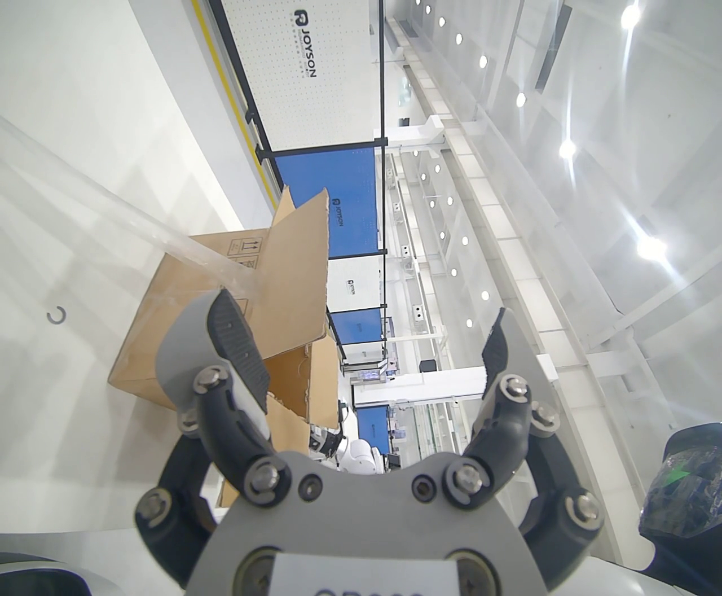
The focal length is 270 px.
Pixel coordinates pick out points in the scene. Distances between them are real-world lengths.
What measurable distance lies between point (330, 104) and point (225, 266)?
8.031 feet

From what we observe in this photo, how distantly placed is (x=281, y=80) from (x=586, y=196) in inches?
167.00

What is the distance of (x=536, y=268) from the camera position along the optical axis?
478.1 centimetres

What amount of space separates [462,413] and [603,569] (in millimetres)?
6755

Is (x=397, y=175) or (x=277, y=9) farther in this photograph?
(x=397, y=175)

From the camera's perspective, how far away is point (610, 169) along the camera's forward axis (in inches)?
131.26

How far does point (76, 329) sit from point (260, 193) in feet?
8.255

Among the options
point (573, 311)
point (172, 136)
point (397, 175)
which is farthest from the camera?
point (397, 175)

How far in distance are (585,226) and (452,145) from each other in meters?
3.520

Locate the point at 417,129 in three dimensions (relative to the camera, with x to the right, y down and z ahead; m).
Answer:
(1.134, -3.887, 6.110)

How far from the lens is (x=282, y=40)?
1.799 meters

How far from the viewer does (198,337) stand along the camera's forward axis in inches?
3.43

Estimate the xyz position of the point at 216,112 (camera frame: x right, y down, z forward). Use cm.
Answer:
(-104.4, -127.5, 177.0)

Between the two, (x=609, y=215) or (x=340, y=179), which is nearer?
(x=340, y=179)

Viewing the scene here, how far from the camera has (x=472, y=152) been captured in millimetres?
5989

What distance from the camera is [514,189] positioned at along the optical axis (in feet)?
16.748

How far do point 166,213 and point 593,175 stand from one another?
4.985 m

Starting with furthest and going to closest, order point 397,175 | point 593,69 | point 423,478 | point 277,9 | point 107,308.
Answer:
1. point 397,175
2. point 593,69
3. point 277,9
4. point 107,308
5. point 423,478

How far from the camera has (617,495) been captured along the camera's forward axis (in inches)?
128.79

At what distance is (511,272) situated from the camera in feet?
15.731

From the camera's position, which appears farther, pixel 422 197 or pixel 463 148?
pixel 422 197

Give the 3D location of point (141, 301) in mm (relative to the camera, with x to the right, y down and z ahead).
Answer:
(-306, 5, 349)

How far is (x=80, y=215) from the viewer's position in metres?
0.275
